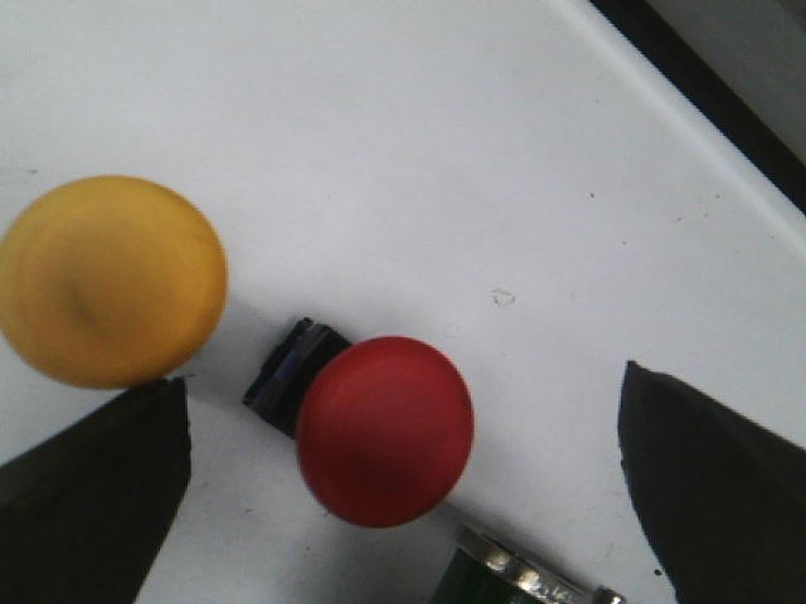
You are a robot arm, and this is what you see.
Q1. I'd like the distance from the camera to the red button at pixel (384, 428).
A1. 0.13 meters.

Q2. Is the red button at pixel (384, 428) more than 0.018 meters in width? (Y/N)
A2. Y.

